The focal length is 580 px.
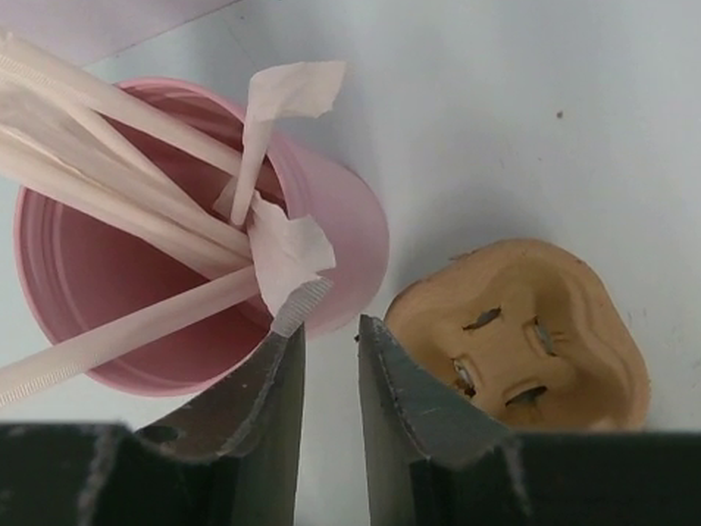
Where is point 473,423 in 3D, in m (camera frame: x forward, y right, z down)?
(0.081, 0.017, 0.023)

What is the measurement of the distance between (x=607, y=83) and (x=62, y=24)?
29.7 cm

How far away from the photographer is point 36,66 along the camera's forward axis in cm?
16.3

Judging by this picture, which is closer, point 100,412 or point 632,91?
point 632,91

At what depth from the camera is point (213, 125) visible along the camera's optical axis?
21.3 centimetres

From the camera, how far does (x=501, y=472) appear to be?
0.110 feet

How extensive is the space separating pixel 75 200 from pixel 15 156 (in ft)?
0.08

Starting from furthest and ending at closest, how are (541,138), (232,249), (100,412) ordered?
(100,412)
(541,138)
(232,249)

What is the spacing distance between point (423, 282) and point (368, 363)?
0.508 feet

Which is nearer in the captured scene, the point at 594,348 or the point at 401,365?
the point at 401,365

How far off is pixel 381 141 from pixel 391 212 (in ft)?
0.13

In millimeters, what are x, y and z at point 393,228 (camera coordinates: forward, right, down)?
(321, 23, -19)

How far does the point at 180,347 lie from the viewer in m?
0.23

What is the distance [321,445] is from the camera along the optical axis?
33.1 centimetres

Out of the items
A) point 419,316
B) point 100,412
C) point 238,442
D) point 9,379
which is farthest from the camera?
point 100,412

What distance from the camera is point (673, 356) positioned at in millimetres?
287

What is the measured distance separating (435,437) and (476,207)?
0.812 ft

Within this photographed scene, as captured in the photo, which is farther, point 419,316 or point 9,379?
point 419,316

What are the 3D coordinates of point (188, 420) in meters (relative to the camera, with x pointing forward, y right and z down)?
(0.081, -0.023, 0.023)

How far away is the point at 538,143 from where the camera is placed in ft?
0.99

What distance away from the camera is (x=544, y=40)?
30.1 cm

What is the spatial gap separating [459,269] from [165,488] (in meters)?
0.23

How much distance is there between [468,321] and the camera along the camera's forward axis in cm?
29.4
